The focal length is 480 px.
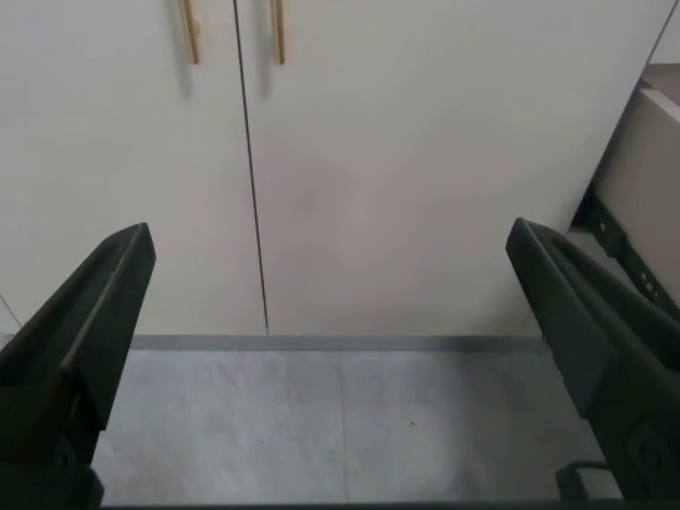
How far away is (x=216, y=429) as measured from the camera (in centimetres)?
76.5

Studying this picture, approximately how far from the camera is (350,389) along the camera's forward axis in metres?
0.825

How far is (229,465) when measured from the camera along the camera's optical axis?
0.728 metres

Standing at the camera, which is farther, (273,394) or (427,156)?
(273,394)

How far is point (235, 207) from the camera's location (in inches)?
23.62

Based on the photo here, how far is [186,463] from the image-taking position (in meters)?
0.726

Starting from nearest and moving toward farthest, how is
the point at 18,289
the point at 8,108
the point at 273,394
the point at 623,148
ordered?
the point at 8,108 < the point at 623,148 < the point at 18,289 < the point at 273,394

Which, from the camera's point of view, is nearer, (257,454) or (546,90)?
(546,90)

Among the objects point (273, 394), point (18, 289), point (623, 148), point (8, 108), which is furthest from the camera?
point (273, 394)

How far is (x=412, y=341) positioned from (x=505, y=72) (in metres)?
0.495

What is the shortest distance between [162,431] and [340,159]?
1.734ft

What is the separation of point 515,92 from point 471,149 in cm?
7.5

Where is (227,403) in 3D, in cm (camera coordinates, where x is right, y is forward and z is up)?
(-19.2, 79.7, -25.1)

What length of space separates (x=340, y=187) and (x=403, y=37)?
185 mm

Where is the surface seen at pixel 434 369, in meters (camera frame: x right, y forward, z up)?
(0.162, 0.862, -0.201)

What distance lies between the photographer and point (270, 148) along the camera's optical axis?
1.792ft

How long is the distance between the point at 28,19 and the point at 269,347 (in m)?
0.605

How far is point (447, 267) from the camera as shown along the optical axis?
0.696 m

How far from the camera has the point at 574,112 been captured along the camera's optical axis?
543 millimetres

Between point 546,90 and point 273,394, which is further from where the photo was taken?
point 273,394

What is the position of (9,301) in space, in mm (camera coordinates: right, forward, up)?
(-512, 695, -72)

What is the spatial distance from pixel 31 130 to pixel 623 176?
68.1cm

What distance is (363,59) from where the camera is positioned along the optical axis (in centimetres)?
48.6
